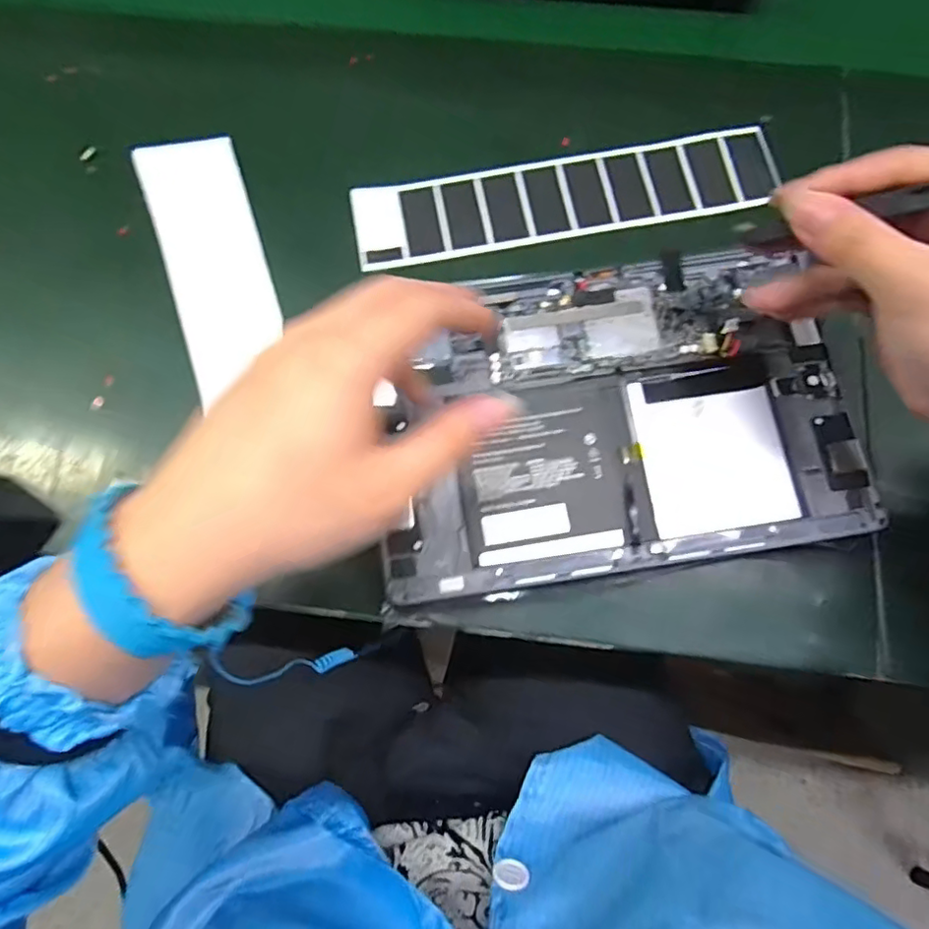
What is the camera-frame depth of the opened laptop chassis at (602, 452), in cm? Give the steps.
Edge pixels: (380, 549), (869, 465)
True size across the view ≈ 26.5 cm
Size in the image = √((869 − 380)² + (549 − 465)²) = 496 px
Focal length ≈ 600 px
Distance = focal length × true size ÷ size in the image = 600 × 26.5 ÷ 496 = 32.1 cm
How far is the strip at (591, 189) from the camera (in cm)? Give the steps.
Edge pixels: (354, 233), (774, 162)
True size across the view ≈ 27.2 cm
Size in the image = √((774 − 354)² + (233 − 162)²) = 426 px
Distance = focal length × true size ÷ size in the image = 600 × 27.2 ÷ 426 = 38.3 cm
